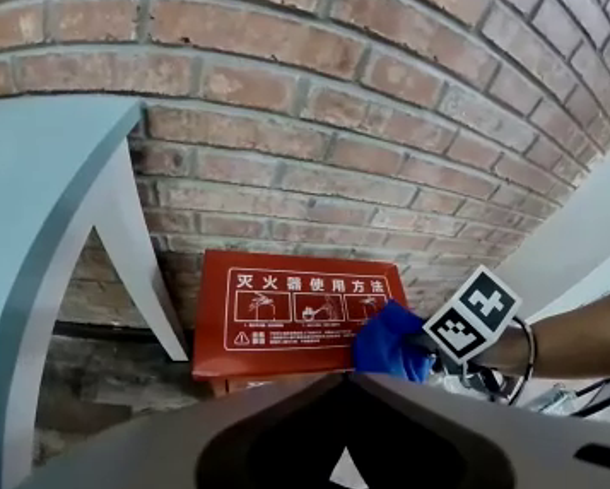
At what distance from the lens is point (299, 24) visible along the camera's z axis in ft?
0.749

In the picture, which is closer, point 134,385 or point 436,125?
point 436,125

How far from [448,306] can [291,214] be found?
0.955 ft

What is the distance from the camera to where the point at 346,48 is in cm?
25.0

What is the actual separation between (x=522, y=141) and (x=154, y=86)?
56.8cm

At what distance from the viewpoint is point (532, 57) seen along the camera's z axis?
0.774 feet

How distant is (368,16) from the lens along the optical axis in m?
0.222

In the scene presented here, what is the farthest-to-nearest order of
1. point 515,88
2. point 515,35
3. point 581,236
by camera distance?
point 581,236, point 515,88, point 515,35

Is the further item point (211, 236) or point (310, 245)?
point (310, 245)

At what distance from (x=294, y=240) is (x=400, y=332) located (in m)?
0.255

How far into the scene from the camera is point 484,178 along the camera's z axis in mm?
416

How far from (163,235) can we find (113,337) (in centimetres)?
54.9

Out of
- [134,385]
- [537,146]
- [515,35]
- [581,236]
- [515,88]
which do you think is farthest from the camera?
[134,385]

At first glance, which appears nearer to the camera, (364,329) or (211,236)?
(364,329)

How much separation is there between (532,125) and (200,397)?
1071mm

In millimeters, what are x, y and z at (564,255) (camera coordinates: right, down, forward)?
(699, 28, 493)

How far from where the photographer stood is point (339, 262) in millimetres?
466

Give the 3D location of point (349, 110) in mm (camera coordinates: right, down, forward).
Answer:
(53, -174, 309)

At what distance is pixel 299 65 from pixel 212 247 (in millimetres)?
342

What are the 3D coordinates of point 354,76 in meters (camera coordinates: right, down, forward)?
(0.053, -0.203, 0.275)

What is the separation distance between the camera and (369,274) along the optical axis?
1.541 feet

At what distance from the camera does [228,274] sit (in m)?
0.397

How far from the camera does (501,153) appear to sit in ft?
1.216
